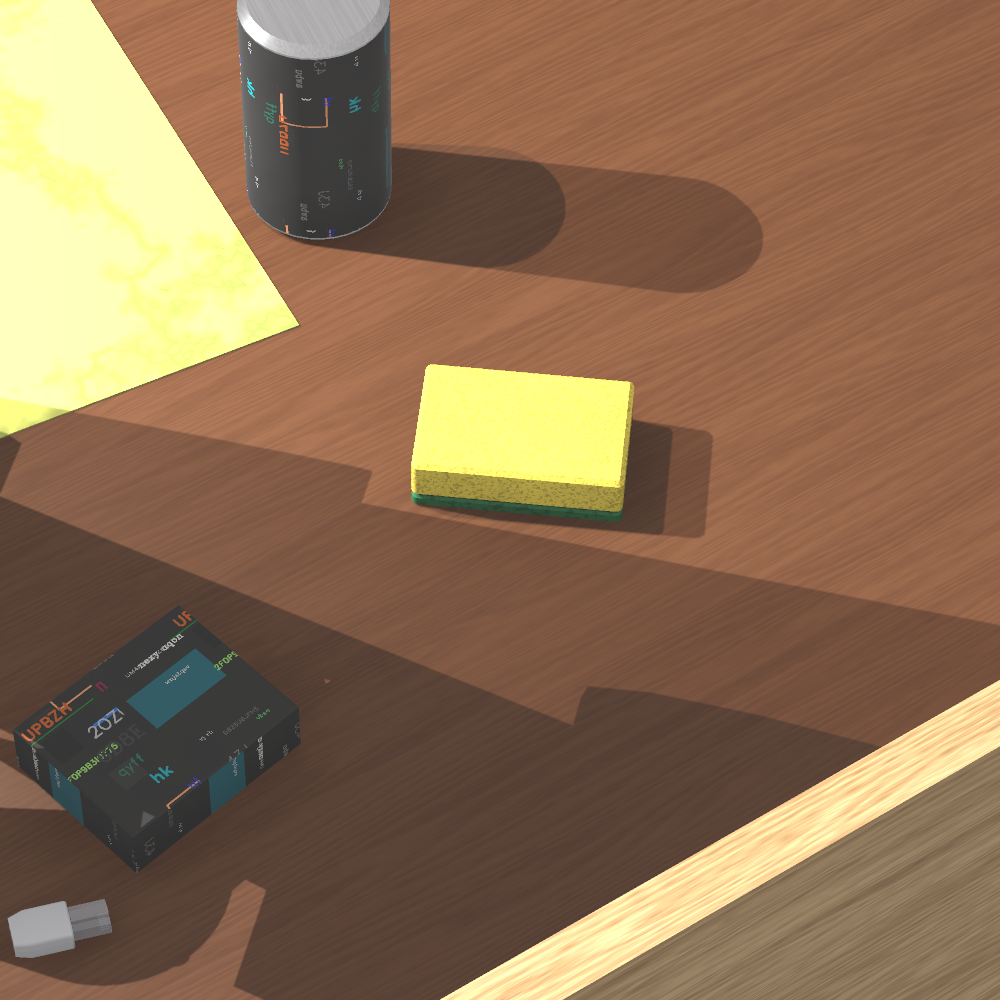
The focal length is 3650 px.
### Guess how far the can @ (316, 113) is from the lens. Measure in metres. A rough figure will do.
1.6 metres.

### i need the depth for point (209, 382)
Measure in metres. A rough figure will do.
1.6 metres.

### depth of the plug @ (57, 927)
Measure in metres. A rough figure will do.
1.4 metres.

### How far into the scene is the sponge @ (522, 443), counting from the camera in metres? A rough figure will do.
1.5 metres.

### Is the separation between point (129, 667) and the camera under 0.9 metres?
Nope.

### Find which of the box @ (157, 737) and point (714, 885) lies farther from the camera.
The box @ (157, 737).

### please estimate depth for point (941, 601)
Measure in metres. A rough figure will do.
1.5 metres.

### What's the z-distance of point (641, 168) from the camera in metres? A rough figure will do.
1.7 metres.

